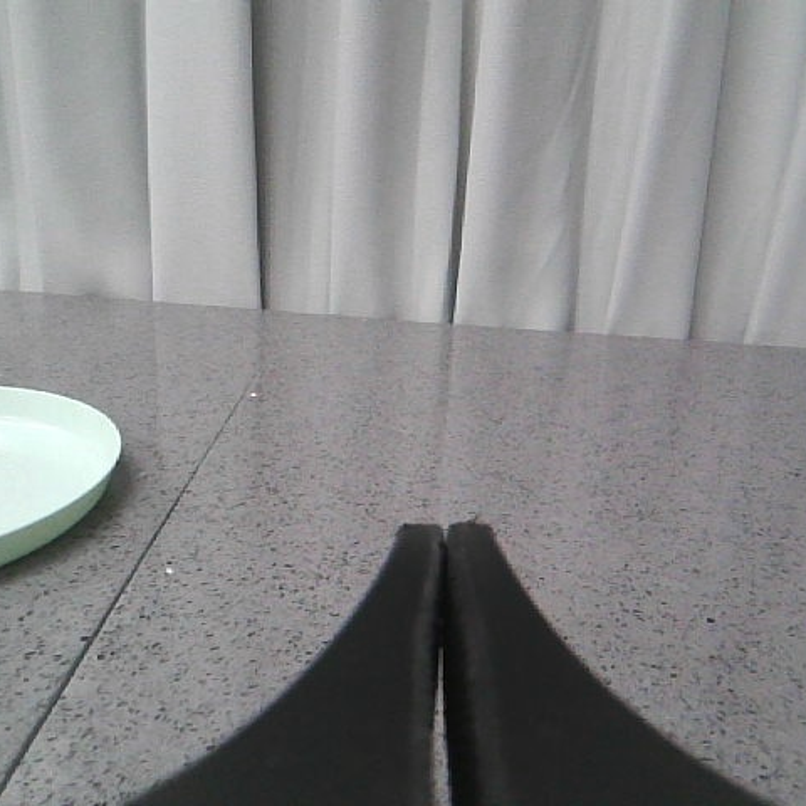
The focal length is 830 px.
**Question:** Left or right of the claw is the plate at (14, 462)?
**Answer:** left

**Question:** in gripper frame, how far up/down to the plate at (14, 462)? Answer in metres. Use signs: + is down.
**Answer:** 0.12

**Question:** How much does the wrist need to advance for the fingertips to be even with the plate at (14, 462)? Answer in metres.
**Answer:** 0.27

